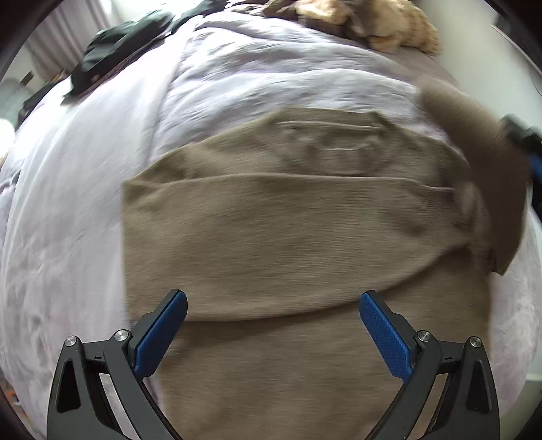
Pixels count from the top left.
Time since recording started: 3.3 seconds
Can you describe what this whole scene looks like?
A taupe long-sleeved top is spread out on a rumpled pale sheet, with one sleeve laid across its front and a blurry part of the fabric raised at the right. Dark gripper fingers with blue pads reach in from the bottom. Some black fabric and a fuzzy tan item lie near the top edge.
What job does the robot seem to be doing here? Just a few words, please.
Folding a piece of clothing
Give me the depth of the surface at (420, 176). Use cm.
I'd estimate 19.6 cm.
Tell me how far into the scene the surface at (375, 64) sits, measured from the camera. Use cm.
Maybe 24.4 cm.
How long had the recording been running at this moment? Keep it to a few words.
3.3 seconds
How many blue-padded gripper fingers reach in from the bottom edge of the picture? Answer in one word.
Two
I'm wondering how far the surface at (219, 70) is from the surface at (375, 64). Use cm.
~27.0 cm
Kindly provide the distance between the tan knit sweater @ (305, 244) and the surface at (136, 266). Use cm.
About 16.3 cm apart.
